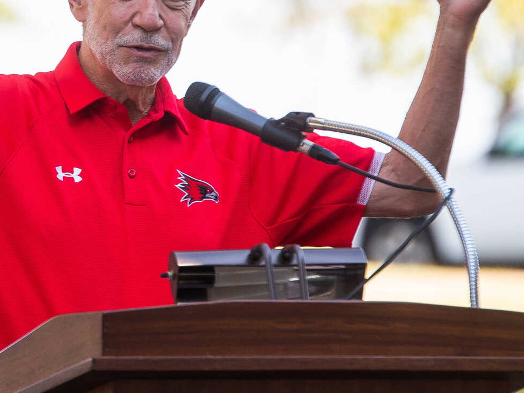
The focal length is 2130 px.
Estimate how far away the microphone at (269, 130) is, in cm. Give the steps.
Opposite edges: (187, 88), (338, 164)
True size parallel to the image plane: about 39.9 cm
Size in pixels = sqrt((338 - 187)^2 + (164 - 88)^2) = 169 px
Depth = focal length * true size / size in pixels = 2130 * 39.9 / 169 = 502.9 cm
